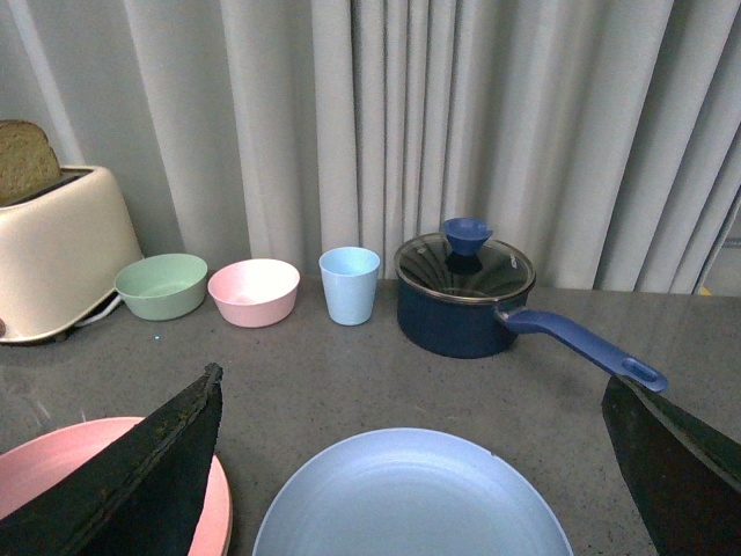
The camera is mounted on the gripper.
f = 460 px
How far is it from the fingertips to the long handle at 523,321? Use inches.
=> 15.8 in in a straight line.
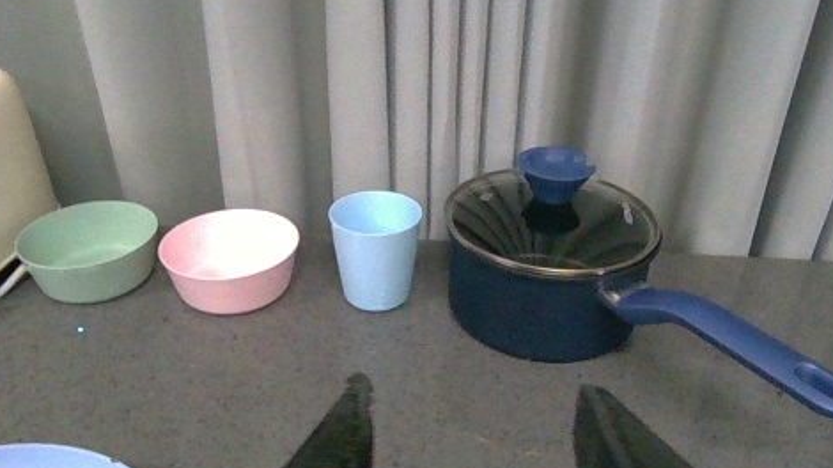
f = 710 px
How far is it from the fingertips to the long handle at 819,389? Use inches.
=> 13.5 in in a straight line.
